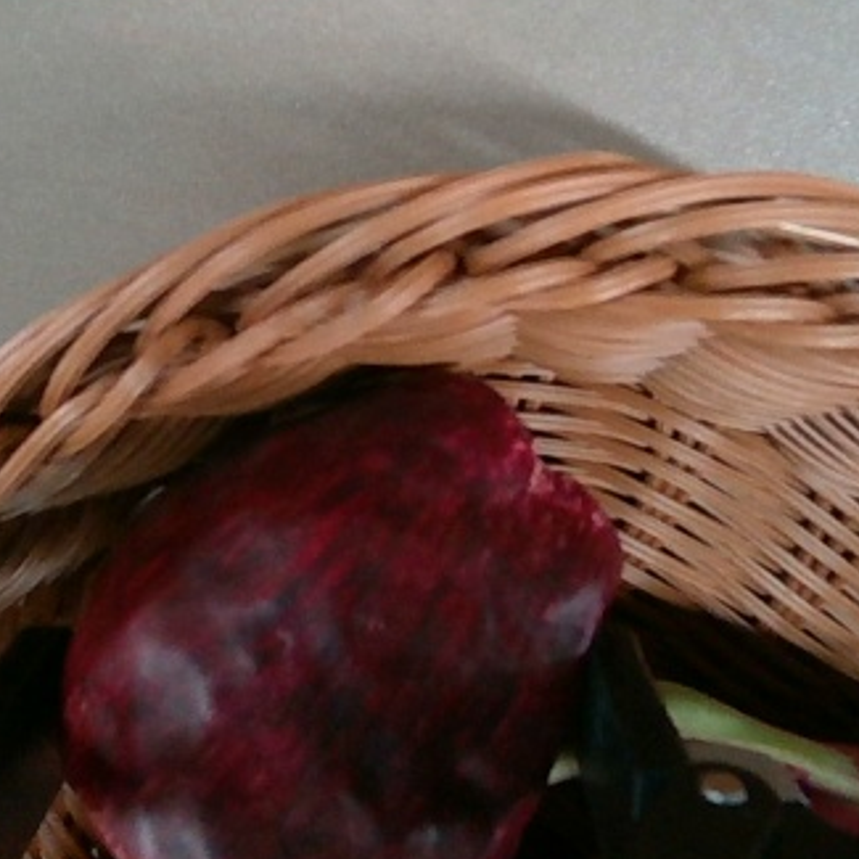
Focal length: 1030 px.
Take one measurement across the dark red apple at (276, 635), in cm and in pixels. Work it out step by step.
Actual size ~ 6.4 cm
Edges: (105, 565), (558, 750)
Size in pixels = sqrt((558 - 105)**2 + (750 - 565)**2) = 489 px
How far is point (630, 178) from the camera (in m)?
0.11
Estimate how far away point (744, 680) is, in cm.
18.5
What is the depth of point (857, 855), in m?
0.10
